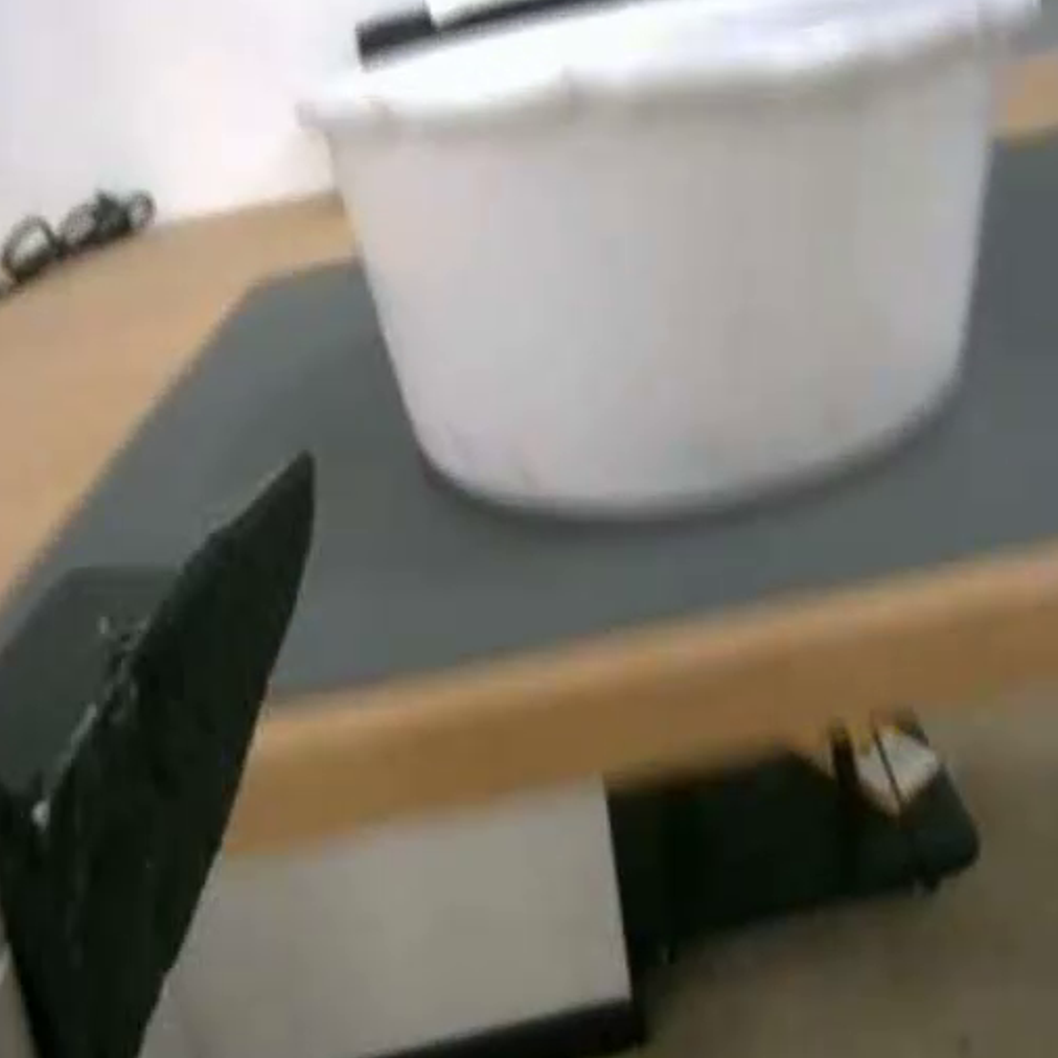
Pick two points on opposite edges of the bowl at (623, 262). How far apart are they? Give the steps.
Real span ≈ 18.2 cm
Opposite edges: (379, 323), (988, 173)
Span in the image = √((988 - 379)² + (323 - 173)²) = 627 px
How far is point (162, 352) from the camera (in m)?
0.53
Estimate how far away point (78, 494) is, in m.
0.39
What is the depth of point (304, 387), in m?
0.44
